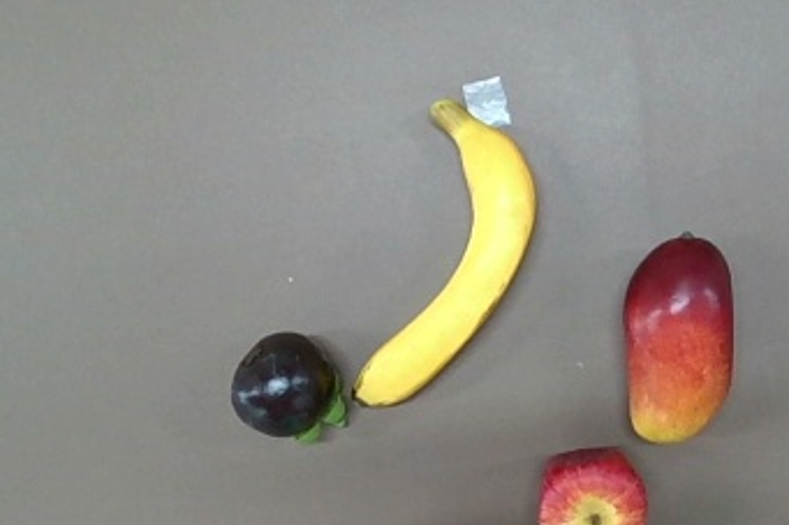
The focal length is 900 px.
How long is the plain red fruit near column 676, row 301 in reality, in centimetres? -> 11.5 centimetres
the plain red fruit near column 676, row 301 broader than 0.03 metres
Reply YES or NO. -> YES
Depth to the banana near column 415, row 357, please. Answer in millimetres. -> 529 millimetres
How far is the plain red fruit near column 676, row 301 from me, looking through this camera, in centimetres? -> 49.4 centimetres
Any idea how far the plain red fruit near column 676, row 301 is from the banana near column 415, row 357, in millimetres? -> 155 millimetres
